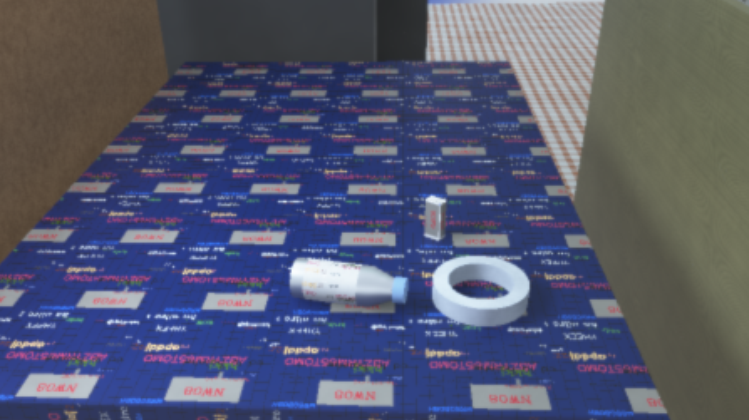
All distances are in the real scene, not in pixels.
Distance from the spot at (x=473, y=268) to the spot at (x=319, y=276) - 0.191 metres
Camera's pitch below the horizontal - 28°
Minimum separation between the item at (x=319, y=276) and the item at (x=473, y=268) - 0.030 metres
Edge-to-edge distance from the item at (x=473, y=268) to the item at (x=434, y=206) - 0.080 metres
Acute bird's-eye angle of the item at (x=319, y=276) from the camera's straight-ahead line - 77°
